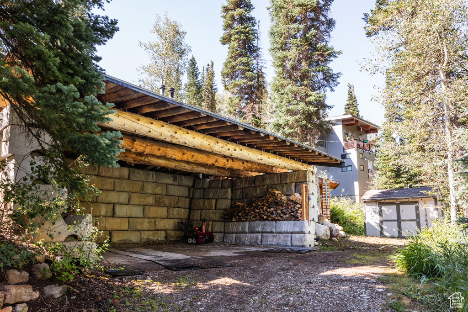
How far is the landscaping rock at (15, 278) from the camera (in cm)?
300.8
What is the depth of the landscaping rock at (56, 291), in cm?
320.1
